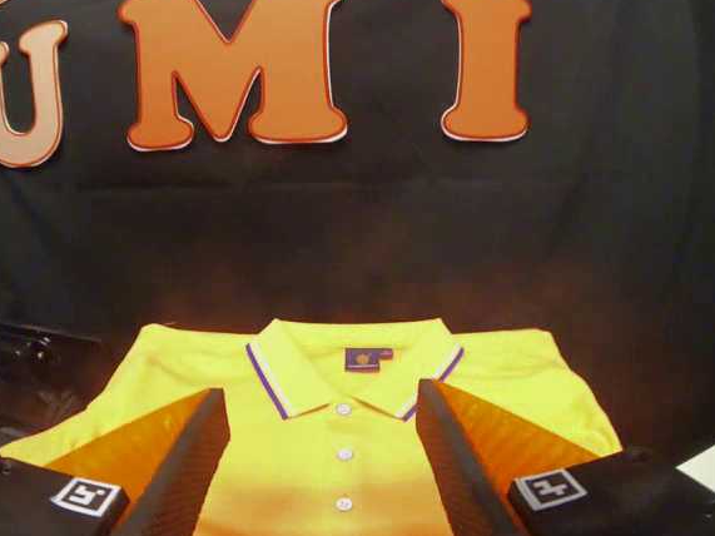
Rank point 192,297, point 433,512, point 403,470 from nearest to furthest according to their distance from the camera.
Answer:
point 433,512, point 403,470, point 192,297

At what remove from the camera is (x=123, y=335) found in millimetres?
799

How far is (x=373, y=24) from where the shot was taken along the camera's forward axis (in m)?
0.55

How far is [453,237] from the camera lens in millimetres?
739

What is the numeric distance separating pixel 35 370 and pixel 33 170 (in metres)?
0.50

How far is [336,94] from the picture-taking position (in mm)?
598

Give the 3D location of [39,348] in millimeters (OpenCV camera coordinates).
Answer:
(-367, 122, 367)

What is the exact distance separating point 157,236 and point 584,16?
3.148 feet

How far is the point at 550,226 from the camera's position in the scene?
0.74 meters

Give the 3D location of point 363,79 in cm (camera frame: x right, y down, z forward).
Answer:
(1.5, -34.3, 59.0)

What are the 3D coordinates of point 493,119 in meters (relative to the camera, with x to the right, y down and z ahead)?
(0.242, -0.287, 0.639)

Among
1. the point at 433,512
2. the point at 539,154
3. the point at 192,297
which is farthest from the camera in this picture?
the point at 192,297

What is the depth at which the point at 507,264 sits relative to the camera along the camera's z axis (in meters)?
0.78

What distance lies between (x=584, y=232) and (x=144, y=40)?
929 millimetres

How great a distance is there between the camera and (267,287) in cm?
75.9

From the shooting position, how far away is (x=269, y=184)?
0.67m

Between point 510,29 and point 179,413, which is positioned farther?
point 510,29

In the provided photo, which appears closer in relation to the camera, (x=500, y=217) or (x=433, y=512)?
(x=433, y=512)

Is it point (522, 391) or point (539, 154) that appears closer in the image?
point (522, 391)

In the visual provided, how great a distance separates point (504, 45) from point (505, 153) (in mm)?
223

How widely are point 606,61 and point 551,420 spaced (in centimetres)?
75.2

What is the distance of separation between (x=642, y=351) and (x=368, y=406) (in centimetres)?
104.3

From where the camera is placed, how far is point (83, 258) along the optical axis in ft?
2.31
